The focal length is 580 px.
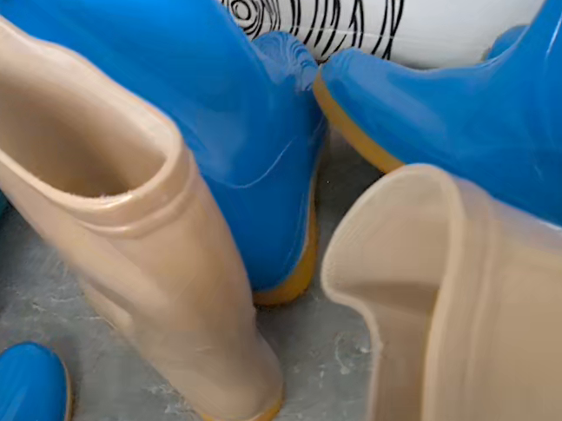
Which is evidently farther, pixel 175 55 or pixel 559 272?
pixel 175 55

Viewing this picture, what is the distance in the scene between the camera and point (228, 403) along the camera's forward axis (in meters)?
0.34

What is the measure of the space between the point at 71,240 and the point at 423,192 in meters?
0.12

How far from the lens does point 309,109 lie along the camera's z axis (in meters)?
0.47

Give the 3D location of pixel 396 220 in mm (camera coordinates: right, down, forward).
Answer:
(35, 5, 205)

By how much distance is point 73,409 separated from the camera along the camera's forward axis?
0.40 m

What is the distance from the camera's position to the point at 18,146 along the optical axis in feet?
0.69

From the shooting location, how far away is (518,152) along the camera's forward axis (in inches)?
15.39

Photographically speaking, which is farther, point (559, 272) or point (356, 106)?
point (356, 106)

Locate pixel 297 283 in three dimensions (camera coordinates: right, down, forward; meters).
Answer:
(0.009, 0.049, 0.422)

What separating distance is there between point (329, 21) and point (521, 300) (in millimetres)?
446

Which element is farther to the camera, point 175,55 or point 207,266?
point 175,55

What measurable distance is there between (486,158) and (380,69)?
10.1cm

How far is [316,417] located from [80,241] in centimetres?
23.2

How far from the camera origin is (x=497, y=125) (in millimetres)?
405

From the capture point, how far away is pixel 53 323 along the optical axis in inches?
17.53

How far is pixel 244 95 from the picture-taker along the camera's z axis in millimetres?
401

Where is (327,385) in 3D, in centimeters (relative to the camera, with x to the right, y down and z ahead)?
(3.0, 11.1, 39.5)

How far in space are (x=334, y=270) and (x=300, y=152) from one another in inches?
8.92

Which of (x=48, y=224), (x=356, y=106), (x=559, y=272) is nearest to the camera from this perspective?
(x=559, y=272)

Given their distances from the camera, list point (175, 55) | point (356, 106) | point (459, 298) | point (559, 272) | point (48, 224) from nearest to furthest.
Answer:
point (459, 298), point (559, 272), point (48, 224), point (175, 55), point (356, 106)

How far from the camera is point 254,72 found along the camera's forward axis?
40.9 cm

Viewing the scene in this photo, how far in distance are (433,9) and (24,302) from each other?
1.327 ft
